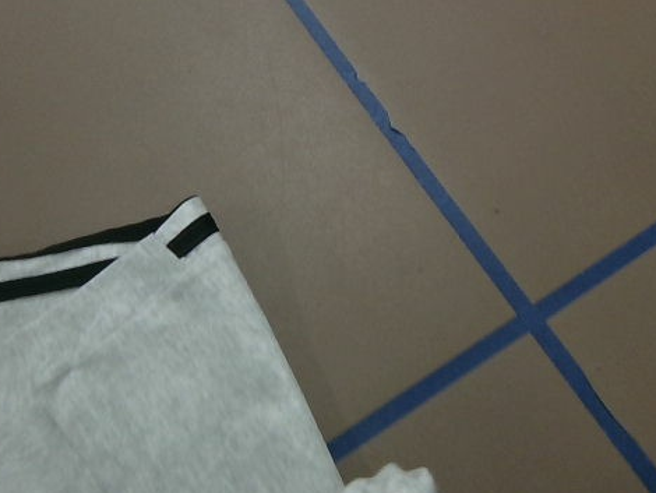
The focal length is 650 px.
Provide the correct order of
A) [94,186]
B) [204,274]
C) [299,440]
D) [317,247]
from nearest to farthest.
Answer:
[299,440] → [204,274] → [317,247] → [94,186]

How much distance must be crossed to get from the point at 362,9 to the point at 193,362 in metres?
0.24

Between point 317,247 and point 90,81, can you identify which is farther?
point 90,81

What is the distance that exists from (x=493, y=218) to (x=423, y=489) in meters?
0.16

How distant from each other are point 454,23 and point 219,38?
145mm

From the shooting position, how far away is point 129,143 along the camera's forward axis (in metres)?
0.37

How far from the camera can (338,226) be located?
13.44 inches

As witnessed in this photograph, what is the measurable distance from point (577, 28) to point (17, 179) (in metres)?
0.34

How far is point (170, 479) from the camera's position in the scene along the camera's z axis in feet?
0.94

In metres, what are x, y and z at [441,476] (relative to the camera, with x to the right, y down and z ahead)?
(0.051, 0.102, 0.290)

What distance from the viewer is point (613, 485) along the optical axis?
28.2cm

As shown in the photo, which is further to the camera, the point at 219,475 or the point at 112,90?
the point at 112,90

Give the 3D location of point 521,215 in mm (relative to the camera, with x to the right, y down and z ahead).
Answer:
(102, -16, 336)

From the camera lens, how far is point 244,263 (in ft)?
1.11

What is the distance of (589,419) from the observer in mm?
294

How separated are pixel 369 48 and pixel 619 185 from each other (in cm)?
16.5

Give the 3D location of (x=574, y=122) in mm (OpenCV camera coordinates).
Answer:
(139, -70, 355)

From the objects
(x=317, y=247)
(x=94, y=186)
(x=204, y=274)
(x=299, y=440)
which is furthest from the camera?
(x=94, y=186)

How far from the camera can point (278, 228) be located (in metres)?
0.34

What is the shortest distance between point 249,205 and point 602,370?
196 mm

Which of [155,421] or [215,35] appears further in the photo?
[215,35]

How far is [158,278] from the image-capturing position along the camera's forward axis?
0.32 meters

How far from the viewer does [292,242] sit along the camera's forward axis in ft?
1.12
